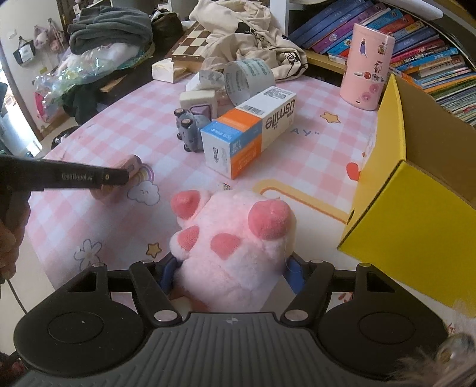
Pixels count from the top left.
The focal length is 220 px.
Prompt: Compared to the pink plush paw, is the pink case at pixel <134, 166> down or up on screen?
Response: up

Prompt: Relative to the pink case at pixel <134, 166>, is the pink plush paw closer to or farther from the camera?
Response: closer

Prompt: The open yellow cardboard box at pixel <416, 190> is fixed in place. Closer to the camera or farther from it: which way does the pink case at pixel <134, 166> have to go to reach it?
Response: closer

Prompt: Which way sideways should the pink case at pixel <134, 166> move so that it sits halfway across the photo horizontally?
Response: right

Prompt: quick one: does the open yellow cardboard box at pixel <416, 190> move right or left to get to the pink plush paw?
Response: left

